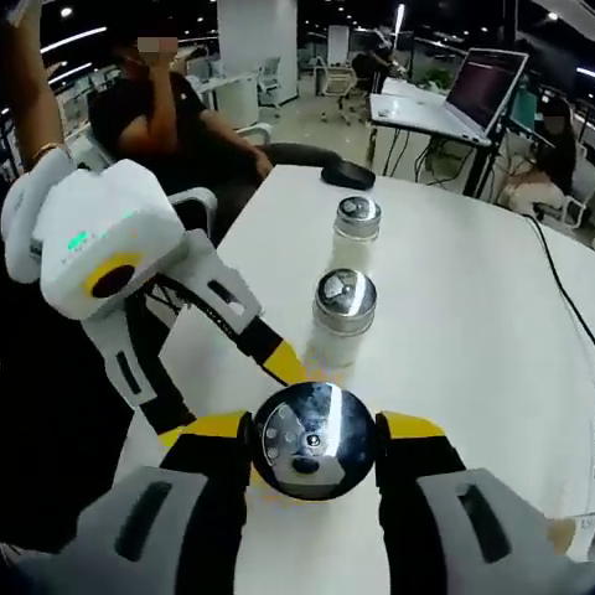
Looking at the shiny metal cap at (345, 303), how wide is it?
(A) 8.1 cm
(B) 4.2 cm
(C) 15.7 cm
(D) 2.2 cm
(B)
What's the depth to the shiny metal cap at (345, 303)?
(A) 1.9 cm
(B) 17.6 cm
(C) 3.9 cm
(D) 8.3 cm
(B)
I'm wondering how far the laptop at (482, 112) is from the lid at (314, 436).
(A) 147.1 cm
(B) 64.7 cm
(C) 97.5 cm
(B)
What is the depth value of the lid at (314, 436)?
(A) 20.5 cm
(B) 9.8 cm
(B)
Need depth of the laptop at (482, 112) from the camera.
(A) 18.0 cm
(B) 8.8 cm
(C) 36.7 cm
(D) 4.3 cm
(C)
